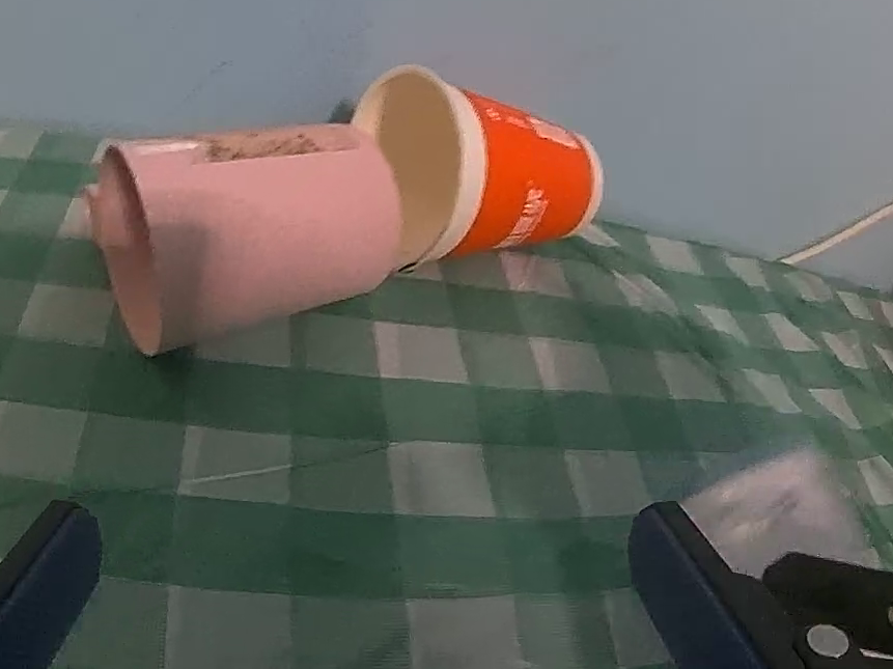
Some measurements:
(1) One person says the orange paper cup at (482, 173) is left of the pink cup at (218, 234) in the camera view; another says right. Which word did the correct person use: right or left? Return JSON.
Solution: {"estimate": "right"}
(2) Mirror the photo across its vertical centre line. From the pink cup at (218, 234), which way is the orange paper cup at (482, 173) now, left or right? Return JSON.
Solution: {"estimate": "left"}
